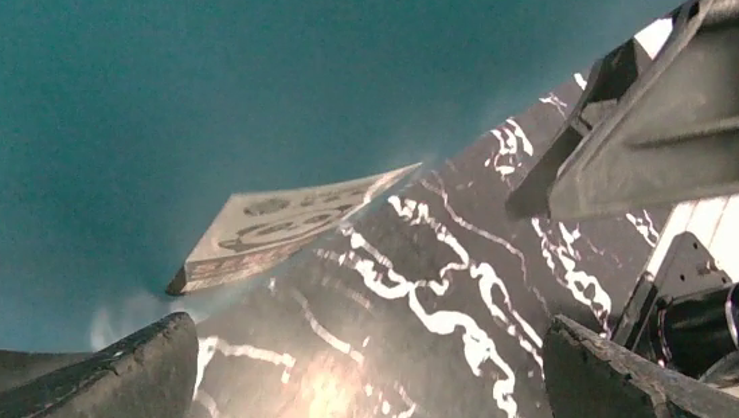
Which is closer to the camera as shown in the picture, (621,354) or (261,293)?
(621,354)

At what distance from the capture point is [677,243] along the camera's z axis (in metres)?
0.467

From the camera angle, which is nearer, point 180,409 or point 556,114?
point 180,409

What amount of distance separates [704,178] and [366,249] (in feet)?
0.591

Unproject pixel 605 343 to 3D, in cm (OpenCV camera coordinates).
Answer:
(4.9, 2.8, 11.7)

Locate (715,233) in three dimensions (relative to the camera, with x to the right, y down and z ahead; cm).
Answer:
(30.6, 2.1, 50.5)

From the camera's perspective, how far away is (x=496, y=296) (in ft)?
1.192

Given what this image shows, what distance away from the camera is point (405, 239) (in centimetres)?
34.6

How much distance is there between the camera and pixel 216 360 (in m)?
0.269

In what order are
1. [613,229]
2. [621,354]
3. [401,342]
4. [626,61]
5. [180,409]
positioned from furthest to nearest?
1. [613,229]
2. [401,342]
3. [626,61]
4. [180,409]
5. [621,354]

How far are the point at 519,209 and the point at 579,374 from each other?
0.605 ft

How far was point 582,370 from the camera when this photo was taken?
11.9 centimetres

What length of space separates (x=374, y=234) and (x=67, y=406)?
0.257m

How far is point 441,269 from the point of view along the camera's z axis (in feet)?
1.152

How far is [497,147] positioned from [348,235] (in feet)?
0.479

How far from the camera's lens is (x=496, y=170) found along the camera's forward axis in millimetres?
405

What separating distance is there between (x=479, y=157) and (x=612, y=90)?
0.123 m

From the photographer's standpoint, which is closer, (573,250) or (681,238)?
(573,250)

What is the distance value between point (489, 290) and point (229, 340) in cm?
16.8

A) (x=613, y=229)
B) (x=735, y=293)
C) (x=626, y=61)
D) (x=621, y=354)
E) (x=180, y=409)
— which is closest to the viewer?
(x=621, y=354)

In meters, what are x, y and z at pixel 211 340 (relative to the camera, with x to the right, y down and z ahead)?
(-0.075, 0.063, 0.272)

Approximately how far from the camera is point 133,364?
11.0cm

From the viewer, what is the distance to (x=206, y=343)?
0.888 feet
